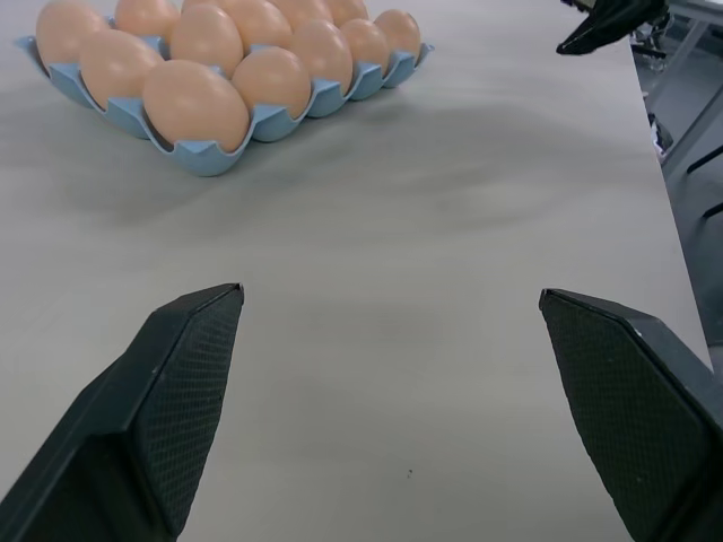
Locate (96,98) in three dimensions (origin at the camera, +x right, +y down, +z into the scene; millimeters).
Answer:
(-127, -84, 217)

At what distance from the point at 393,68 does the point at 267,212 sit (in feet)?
0.511

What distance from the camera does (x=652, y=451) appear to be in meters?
0.064

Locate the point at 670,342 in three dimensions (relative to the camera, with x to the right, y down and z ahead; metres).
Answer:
(0.049, 0.011, 0.069)

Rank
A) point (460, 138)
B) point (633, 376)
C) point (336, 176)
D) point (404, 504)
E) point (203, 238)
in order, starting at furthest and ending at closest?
point (460, 138) → point (336, 176) → point (203, 238) → point (404, 504) → point (633, 376)

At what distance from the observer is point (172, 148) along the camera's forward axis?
20.9 cm

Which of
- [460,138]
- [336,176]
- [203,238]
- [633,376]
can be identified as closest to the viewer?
[633,376]

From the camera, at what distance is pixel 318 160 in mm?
252

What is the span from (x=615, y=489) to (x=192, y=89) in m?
0.209

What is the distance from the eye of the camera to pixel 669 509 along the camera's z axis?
6.1cm

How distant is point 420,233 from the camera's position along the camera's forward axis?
21.9 centimetres

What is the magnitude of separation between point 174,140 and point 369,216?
0.097 metres

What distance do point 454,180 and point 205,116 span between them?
139 mm

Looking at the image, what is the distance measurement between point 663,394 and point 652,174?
31.3cm

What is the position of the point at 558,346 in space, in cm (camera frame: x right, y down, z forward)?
(4.3, 1.6, 9.6)

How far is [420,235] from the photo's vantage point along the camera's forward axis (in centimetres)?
21.8

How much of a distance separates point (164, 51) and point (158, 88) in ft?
0.212

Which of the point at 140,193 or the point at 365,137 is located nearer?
the point at 140,193

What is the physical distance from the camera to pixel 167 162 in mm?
229

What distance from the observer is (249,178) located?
0.755 feet

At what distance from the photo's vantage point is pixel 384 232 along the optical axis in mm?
216

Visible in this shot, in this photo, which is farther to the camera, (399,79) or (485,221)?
(399,79)

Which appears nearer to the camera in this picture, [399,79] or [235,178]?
[235,178]
